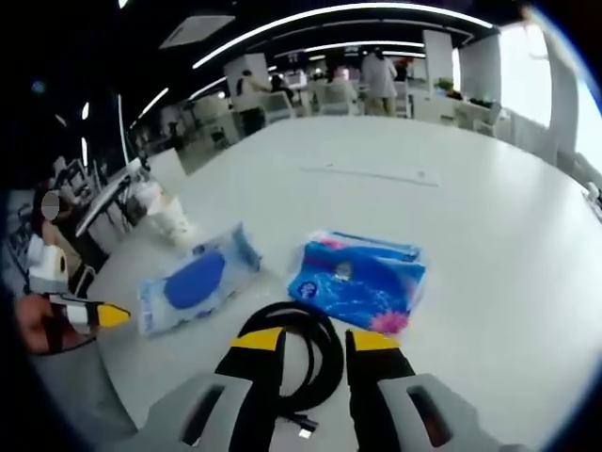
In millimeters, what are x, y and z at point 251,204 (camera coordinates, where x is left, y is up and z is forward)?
(110, 56, 359)

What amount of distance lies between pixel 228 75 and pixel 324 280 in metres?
4.134

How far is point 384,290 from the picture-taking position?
0.604 feet

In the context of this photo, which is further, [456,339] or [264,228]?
[264,228]

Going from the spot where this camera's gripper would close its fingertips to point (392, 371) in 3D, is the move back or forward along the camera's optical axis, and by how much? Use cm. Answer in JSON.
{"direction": "back", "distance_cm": 6.7}

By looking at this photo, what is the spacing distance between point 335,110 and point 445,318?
2.782 meters

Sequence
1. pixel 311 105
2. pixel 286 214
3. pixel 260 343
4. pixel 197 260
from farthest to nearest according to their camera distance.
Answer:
pixel 311 105 > pixel 286 214 > pixel 197 260 > pixel 260 343

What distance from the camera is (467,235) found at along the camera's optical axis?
21.7 centimetres

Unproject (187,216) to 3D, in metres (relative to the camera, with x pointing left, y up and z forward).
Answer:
(0.275, 0.041, 0.385)

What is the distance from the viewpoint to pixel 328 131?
644 millimetres

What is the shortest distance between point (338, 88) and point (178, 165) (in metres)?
2.102

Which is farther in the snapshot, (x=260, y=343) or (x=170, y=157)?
(x=170, y=157)

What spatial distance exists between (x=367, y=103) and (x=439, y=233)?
2.781 m

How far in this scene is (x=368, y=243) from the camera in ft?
0.797

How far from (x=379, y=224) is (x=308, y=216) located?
106 millimetres

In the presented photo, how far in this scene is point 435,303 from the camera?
0.168 meters

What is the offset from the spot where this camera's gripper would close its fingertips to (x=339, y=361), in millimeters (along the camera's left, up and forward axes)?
(-13, -52, 16)

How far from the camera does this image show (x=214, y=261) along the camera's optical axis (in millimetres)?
252

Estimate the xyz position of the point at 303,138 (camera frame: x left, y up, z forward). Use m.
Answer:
(0.024, 0.322, 0.616)

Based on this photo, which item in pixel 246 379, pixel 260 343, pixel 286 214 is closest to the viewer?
pixel 246 379

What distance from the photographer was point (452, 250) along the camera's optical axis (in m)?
0.208

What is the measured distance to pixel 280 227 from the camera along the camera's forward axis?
29.6cm

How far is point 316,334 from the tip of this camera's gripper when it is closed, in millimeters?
54

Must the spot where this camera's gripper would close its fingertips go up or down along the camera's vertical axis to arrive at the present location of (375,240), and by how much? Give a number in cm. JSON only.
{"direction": "up", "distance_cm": 4.8}

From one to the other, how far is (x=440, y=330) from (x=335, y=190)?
0.273 m

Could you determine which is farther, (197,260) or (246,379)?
(197,260)

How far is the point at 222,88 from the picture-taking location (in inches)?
117.95
